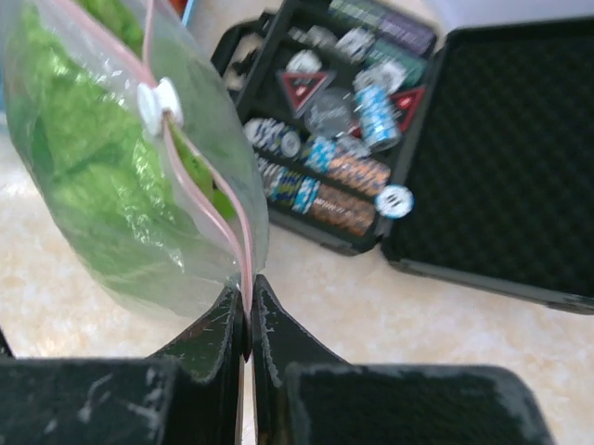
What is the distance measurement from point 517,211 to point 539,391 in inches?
10.26

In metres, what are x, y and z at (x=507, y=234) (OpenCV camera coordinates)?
(0.217, 0.012, 0.435)

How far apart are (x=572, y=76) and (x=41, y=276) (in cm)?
63.4

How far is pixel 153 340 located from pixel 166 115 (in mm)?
381

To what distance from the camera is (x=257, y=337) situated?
0.293 ft

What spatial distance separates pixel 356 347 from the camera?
0.488 metres

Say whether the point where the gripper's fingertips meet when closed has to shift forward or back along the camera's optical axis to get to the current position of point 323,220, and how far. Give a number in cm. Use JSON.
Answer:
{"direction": "forward", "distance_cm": 30.4}

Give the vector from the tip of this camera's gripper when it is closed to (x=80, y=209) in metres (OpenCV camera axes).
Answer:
(-0.053, -0.026, -0.023)

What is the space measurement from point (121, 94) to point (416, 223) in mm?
414

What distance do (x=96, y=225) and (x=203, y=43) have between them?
46.3 cm

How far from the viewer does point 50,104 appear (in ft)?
0.365

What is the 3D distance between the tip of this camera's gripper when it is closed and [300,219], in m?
0.300

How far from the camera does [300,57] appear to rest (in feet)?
1.612

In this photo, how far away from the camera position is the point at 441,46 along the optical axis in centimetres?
55.4

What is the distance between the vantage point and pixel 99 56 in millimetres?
103

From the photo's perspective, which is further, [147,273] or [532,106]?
[532,106]

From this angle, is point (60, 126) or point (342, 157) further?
point (342, 157)

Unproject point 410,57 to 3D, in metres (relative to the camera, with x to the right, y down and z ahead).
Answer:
(0.139, -0.203, 0.509)

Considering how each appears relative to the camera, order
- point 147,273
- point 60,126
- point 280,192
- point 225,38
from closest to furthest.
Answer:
1. point 60,126
2. point 147,273
3. point 280,192
4. point 225,38

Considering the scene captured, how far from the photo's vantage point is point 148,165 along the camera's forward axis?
10.8 cm

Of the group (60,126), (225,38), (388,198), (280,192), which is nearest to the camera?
(60,126)

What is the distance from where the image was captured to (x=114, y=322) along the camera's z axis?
1.389 ft

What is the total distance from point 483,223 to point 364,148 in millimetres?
152

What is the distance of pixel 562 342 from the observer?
56.3 cm

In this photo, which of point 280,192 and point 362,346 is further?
point 362,346

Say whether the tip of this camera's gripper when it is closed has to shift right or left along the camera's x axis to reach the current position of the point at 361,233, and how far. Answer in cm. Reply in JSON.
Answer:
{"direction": "right", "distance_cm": 8.8}

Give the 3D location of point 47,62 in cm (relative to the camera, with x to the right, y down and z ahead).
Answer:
(-7.1, -4.6, 10.7)
